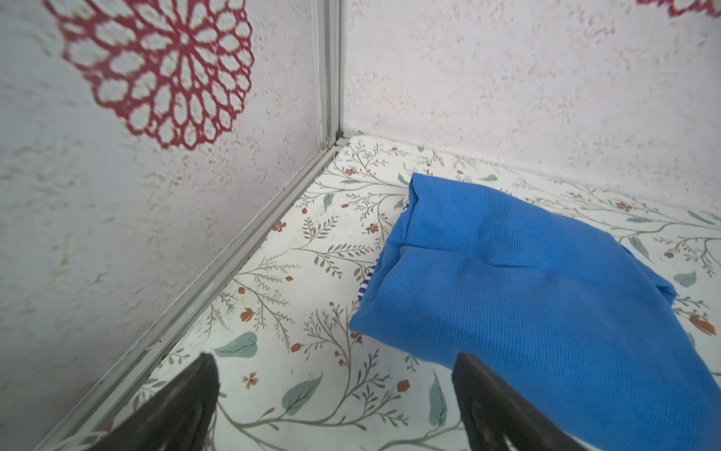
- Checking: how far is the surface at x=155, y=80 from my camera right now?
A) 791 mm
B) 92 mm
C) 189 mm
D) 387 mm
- C
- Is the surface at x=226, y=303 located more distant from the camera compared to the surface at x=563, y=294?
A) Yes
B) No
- A
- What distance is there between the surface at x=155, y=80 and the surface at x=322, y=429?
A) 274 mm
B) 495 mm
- A
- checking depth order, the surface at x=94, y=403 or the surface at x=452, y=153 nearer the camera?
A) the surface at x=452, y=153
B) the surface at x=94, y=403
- B
